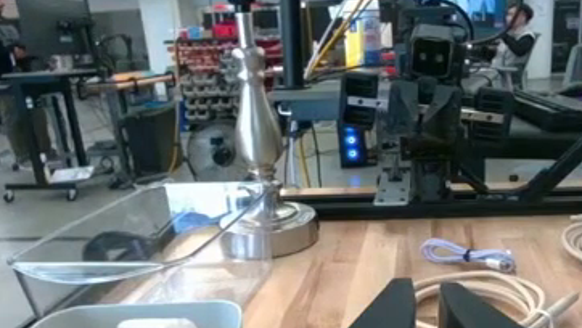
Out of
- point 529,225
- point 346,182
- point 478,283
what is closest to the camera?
point 478,283

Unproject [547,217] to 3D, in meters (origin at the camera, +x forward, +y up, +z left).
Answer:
(0.489, -0.053, -0.258)

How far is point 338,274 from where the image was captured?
1.455 ft

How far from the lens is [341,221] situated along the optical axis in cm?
56.0

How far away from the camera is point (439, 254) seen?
17.76 inches

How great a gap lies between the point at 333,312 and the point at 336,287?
3.6 centimetres

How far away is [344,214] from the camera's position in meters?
0.567

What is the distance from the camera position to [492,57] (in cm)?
53.4

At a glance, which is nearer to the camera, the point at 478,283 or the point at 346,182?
the point at 478,283

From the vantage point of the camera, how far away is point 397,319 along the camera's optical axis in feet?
0.267

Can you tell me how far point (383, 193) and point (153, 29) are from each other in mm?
3785

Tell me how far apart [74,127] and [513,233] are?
12.310ft

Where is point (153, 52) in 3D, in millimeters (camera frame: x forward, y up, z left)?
(4123, 808, 981)

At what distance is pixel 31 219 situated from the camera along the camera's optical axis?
310.0cm

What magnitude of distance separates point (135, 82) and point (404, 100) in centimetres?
345.1

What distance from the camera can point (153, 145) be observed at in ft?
11.810

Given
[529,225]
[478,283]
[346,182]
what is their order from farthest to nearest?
[346,182] > [529,225] > [478,283]

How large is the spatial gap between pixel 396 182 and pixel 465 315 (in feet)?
1.709

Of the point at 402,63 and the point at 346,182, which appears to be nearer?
the point at 402,63

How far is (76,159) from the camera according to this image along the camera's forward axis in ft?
12.782

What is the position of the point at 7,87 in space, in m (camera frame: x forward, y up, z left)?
(3.760, 0.479, 1.808)

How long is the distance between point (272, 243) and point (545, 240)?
25.6cm
